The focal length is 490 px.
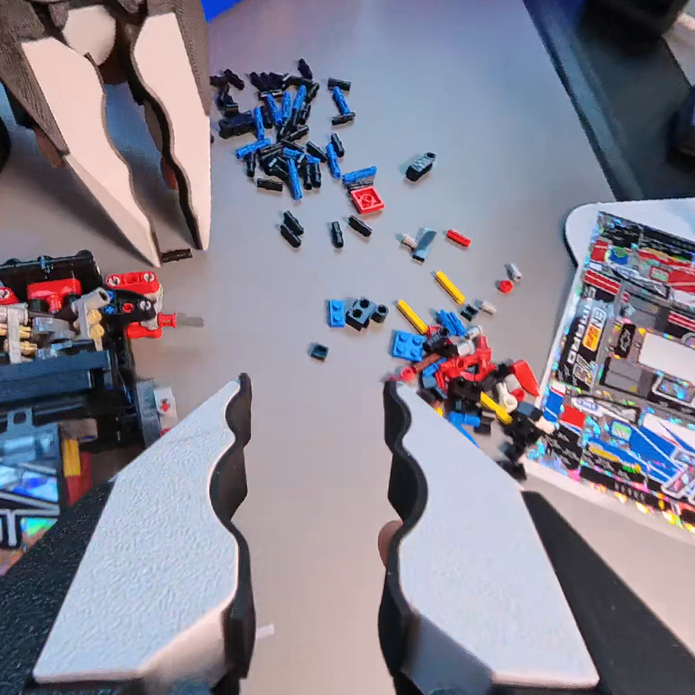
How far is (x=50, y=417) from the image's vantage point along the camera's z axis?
6.58 inches

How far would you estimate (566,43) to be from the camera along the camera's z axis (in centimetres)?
45.8

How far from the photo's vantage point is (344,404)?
0.840ft

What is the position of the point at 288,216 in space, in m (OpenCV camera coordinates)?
(-0.036, -0.073, 0.307)

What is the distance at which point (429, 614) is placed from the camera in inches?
2.56

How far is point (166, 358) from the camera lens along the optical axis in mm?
252

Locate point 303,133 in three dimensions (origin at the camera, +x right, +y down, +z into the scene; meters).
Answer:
(-0.031, -0.134, 0.349)

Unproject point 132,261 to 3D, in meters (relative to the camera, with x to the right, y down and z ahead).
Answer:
(-0.120, -0.044, 0.279)

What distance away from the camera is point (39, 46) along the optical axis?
219 mm

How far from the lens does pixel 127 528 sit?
0.08 metres

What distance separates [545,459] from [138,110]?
1.070ft

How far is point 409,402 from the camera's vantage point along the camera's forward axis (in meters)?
0.12

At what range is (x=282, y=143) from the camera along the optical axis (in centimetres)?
33.9
